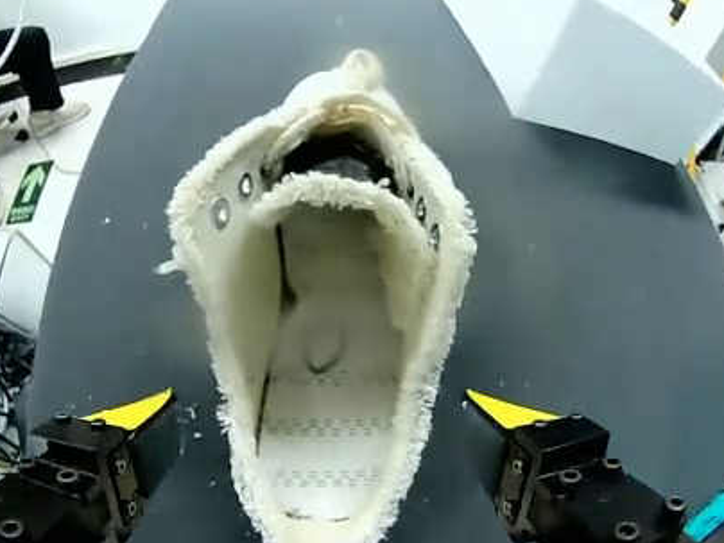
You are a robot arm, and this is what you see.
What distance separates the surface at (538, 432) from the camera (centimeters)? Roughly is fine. 8 cm
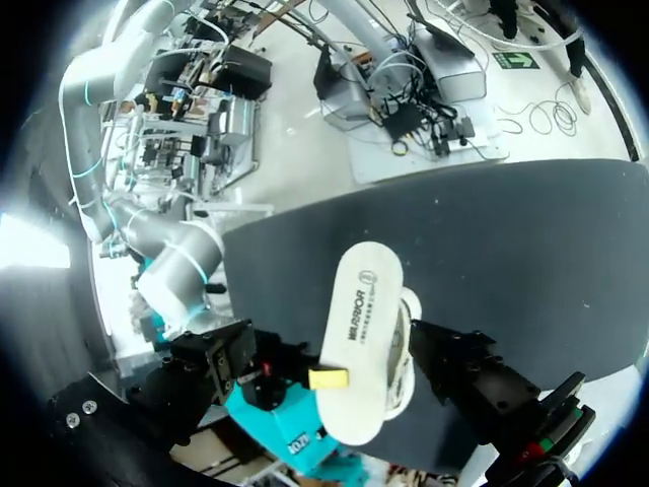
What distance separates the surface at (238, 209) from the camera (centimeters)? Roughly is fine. 140 cm
